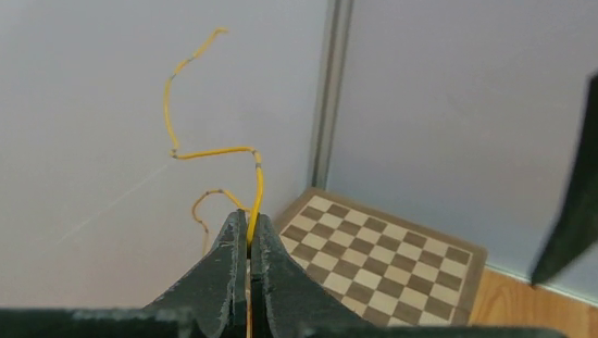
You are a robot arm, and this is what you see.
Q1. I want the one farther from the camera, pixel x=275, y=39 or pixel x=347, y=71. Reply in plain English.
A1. Pixel x=347, y=71, by depth.

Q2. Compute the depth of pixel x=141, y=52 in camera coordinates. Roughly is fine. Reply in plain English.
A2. Somewhere near 357 millimetres.

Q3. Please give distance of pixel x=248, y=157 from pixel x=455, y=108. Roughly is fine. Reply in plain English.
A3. Approximately 324 millimetres.

